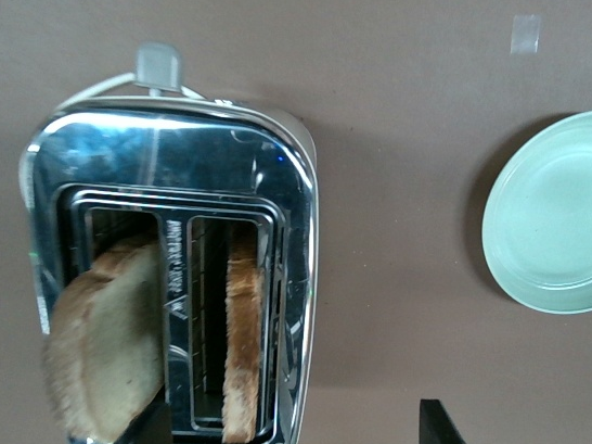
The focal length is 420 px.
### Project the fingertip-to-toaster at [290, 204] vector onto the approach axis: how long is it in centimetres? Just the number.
6.0

